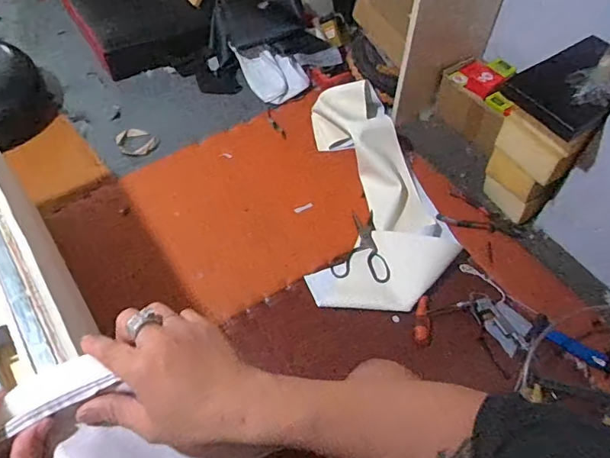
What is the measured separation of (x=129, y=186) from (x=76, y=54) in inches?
24.10

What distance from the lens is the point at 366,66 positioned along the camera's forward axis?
1291 millimetres

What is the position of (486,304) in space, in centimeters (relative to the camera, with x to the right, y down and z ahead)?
(37.6, 15.7, 95.6)

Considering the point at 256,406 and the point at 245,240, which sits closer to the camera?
the point at 256,406

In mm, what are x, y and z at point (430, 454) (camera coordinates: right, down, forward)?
(104, 186, 385)

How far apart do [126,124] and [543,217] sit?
1085 mm

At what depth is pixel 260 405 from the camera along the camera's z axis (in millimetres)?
377

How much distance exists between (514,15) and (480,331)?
0.750 m

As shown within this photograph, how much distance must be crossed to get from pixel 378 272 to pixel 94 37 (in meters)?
1.016

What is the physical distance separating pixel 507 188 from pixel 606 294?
31.0cm

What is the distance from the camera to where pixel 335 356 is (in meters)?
0.944

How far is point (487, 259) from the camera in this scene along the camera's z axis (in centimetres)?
104.6

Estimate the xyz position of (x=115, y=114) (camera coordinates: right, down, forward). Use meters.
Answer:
(-0.507, -0.307, 1.281)

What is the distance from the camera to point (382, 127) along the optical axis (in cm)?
109.5

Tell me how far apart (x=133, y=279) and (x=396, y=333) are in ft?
1.836

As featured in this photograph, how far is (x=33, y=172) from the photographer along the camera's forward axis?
121.7 centimetres

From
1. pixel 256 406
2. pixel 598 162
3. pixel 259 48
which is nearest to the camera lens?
pixel 256 406

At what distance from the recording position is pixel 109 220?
1097mm

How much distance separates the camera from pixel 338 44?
1310 millimetres

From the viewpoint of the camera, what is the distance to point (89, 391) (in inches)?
15.09

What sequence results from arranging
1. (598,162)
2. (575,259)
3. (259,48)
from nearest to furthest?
1. (598,162)
2. (575,259)
3. (259,48)

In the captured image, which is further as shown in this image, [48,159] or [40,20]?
[40,20]

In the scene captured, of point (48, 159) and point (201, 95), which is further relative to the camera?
point (201, 95)
